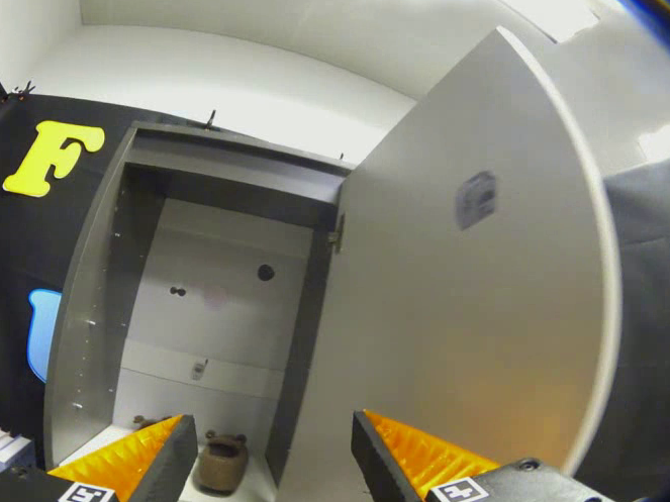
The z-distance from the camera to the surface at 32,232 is 637 millimetres.
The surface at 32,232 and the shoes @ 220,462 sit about 843 millimetres from each other.
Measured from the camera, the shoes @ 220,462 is 397 millimetres away.
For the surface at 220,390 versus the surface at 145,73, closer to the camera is the surface at 220,390.
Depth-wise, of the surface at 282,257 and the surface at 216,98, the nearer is the surface at 282,257.
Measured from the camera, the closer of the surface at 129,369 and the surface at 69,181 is the surface at 129,369.
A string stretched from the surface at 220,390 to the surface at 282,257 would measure 362 millimetres.
